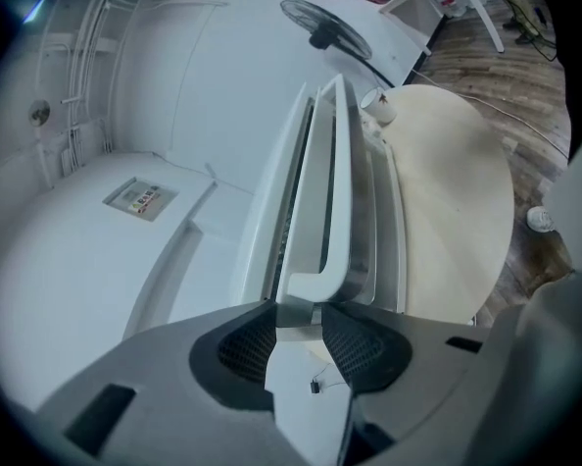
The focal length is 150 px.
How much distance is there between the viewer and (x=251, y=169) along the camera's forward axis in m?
1.573

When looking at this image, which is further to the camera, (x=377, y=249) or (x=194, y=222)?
(x=194, y=222)

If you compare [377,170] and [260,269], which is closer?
[260,269]

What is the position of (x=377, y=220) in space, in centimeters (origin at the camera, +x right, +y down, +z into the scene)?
(14.7, -2.1, 23.0)

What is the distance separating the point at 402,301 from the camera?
0.634 feet

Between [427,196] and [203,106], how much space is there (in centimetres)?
185.3

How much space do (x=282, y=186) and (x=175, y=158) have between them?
199.6 centimetres

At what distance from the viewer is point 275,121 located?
125.6cm

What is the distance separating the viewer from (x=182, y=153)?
4.431 ft

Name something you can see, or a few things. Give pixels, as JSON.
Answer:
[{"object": "handle", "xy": [337, 171]}, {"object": "door", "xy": [329, 190]}]

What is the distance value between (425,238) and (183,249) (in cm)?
134.1

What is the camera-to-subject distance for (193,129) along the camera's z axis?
1.208m

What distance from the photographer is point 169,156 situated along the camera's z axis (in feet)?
4.397

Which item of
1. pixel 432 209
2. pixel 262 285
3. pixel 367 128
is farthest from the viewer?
pixel 367 128

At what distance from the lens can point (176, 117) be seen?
3.550 ft

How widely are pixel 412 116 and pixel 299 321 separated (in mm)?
515

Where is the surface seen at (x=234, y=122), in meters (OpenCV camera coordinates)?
(-0.575, -1.107, 1.223)

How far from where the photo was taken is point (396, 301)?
0.203 meters
